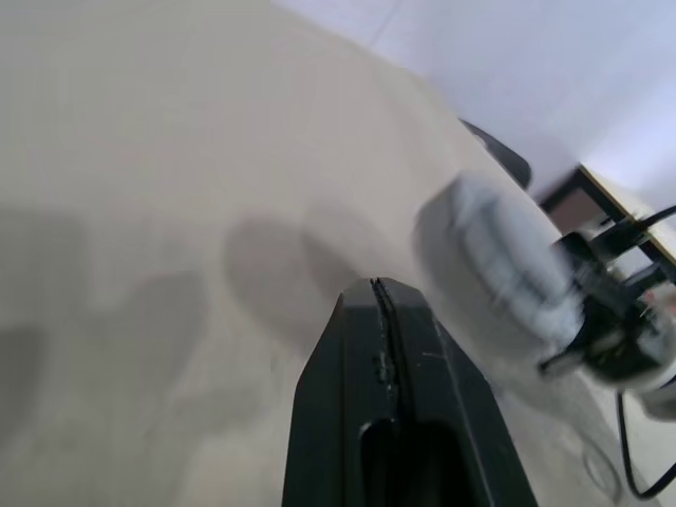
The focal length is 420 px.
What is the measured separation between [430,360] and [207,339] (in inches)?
6.25

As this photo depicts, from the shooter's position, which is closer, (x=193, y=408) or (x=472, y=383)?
(x=472, y=383)

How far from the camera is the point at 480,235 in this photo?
0.599 ft

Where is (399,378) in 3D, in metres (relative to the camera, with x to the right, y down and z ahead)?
(0.009, 0.019, 0.064)

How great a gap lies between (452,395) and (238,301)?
181mm

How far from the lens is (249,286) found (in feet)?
0.78

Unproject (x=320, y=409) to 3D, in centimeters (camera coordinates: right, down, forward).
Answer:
(-0.3, 2.2, 6.1)

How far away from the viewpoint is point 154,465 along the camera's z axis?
154 mm

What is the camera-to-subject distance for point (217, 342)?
204 millimetres

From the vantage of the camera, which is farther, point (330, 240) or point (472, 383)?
point (330, 240)

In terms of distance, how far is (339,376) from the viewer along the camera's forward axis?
64 mm

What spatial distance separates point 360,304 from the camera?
0.08 m

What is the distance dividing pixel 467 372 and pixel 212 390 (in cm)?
14.8

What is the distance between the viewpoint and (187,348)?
7.60 inches

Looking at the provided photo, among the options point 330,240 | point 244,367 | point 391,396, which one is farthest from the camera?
point 330,240

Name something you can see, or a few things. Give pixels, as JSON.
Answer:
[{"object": "housing", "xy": [498, 265]}]

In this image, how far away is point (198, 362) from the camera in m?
0.19

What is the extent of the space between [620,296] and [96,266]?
0.892 feet
